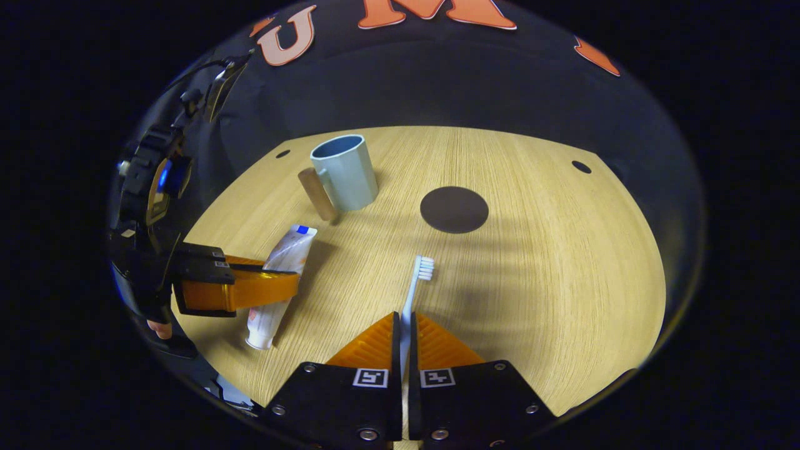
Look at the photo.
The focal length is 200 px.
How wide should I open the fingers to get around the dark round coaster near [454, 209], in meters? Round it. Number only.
0.09

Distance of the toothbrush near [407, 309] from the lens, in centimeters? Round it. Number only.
15

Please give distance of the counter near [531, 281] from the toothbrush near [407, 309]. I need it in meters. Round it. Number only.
0.13

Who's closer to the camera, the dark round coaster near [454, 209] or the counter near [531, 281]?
counter

